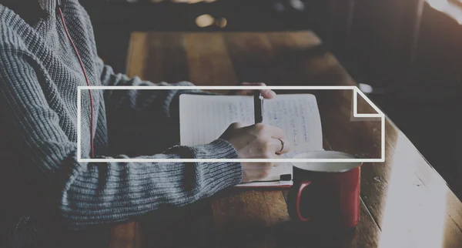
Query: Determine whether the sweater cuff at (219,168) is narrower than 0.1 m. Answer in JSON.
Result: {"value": true}
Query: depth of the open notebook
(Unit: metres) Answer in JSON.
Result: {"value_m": 1.75}
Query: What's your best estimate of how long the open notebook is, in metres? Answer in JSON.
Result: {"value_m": 0.26}
